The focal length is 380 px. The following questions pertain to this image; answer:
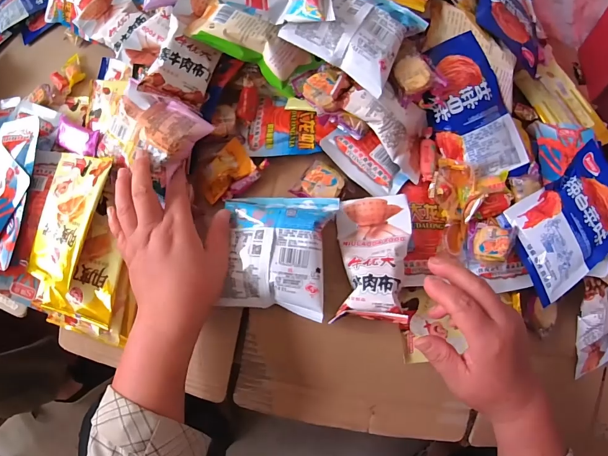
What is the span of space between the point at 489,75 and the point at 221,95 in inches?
12.37

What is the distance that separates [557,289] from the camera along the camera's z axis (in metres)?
0.352

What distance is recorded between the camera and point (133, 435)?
0.262 meters

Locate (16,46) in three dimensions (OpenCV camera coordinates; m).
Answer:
(-0.498, -0.330, 0.481)

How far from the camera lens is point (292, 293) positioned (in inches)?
13.74

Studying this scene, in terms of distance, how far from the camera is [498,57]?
374mm

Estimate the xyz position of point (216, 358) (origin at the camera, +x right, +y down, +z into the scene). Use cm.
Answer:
(-8.9, 13.9, 38.2)

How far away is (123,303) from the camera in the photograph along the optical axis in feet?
1.216

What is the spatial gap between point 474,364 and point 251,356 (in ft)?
0.727

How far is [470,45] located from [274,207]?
294 millimetres

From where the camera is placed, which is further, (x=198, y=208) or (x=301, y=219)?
(x=198, y=208)

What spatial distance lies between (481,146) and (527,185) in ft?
0.235

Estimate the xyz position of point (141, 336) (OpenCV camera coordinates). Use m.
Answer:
(-0.138, 0.096, 0.302)

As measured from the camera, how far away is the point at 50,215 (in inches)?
14.71

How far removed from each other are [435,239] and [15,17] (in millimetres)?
752

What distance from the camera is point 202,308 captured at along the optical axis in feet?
1.047

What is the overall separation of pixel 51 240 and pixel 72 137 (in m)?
0.130

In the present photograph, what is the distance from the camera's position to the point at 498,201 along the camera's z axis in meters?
0.391

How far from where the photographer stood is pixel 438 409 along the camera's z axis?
14.83 inches
